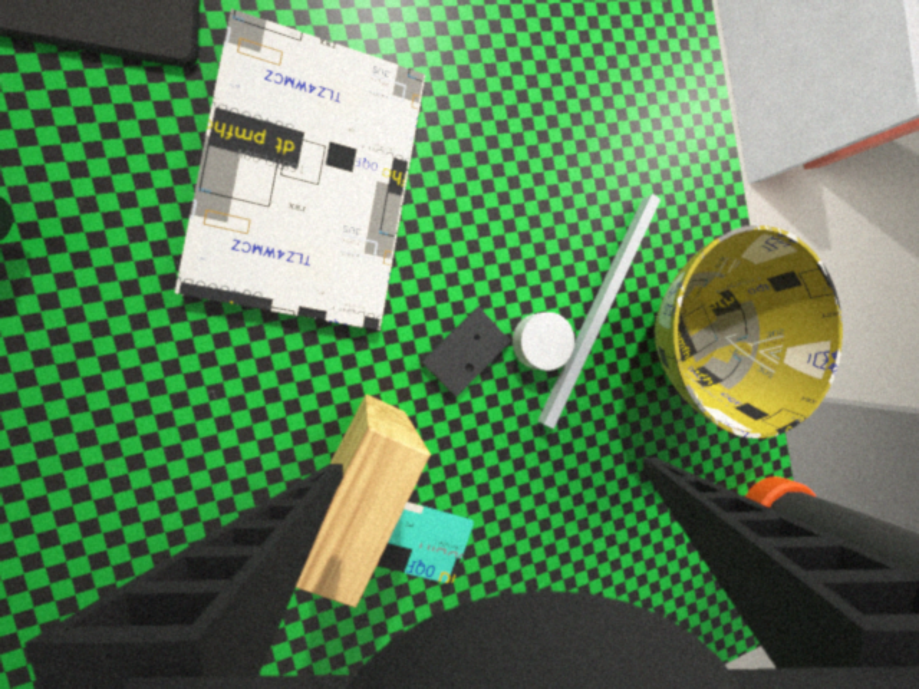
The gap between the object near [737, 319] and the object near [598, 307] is 36 millimeters.
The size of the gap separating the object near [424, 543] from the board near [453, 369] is 93 millimeters.
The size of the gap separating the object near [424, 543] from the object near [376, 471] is 10 millimeters.
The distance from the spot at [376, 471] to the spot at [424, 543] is 166 millimeters.
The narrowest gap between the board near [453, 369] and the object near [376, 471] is 38 millimeters.
